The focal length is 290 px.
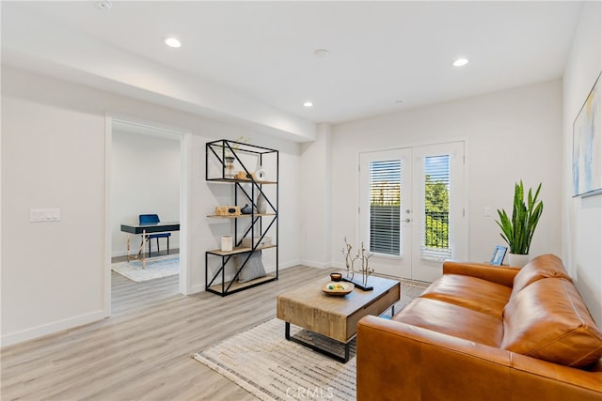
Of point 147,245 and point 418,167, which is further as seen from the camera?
point 147,245

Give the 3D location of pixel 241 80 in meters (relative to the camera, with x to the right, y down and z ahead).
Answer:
(-0.74, -1.49, 3.62)

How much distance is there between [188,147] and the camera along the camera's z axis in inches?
153

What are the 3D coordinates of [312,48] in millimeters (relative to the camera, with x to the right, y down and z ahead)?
(115, -1492, 2857)

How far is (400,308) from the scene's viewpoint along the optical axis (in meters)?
3.42

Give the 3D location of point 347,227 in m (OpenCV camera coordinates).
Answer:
(0.86, 0.50, 5.39)

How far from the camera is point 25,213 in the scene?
2.62m

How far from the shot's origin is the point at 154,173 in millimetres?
6910

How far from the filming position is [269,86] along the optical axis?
3.82 m

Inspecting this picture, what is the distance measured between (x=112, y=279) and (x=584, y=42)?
613 centimetres

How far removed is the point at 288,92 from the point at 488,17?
2368 millimetres

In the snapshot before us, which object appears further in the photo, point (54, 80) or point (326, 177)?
point (326, 177)

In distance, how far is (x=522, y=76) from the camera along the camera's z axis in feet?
11.4

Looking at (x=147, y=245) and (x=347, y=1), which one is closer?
(x=347, y=1)

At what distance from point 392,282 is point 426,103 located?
2.85m

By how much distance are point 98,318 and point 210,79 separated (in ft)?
9.71

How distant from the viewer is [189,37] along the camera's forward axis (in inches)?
105

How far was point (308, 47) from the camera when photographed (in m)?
2.84

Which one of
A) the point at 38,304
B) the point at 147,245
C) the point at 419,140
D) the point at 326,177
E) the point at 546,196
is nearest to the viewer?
the point at 38,304

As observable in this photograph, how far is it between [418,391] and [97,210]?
327cm

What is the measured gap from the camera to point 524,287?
6.61ft

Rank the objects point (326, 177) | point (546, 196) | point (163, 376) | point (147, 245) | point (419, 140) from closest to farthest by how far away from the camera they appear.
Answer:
1. point (163, 376)
2. point (546, 196)
3. point (419, 140)
4. point (326, 177)
5. point (147, 245)

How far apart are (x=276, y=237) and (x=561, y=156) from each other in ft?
13.5
